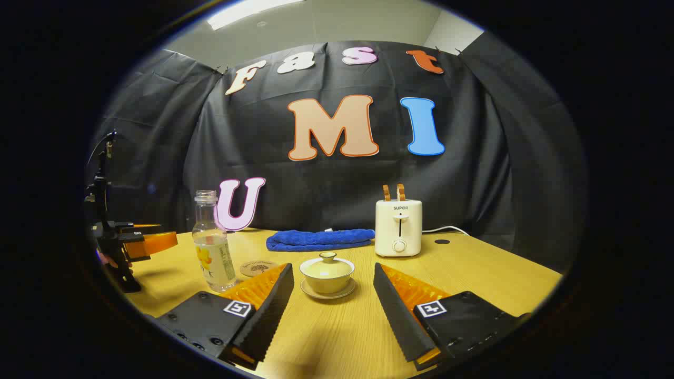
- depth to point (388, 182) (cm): 66
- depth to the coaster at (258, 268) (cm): 32
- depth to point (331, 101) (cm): 65
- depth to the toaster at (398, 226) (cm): 40
